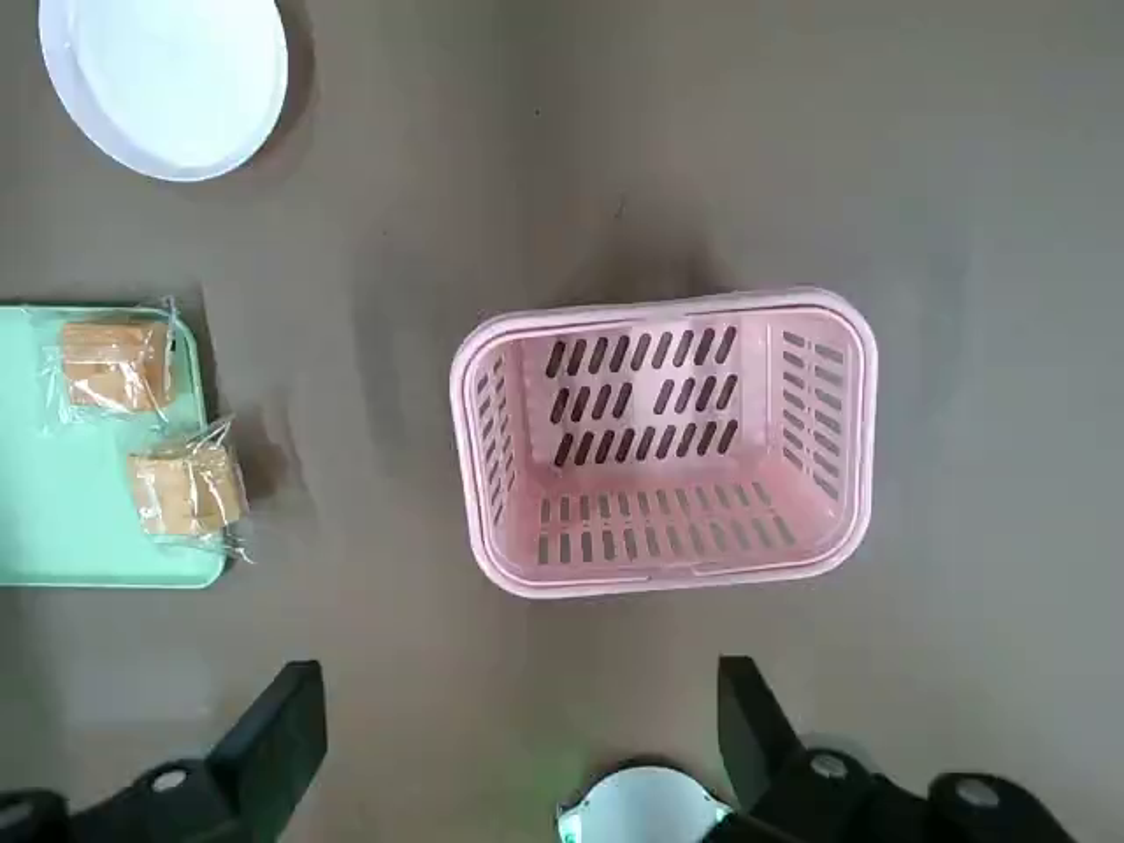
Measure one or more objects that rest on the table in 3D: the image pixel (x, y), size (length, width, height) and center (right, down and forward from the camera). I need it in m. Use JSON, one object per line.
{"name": "pink plastic basket", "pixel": [726, 439], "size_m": [0.270, 0.194, 0.156], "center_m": [0.072, -0.001, 0.519]}

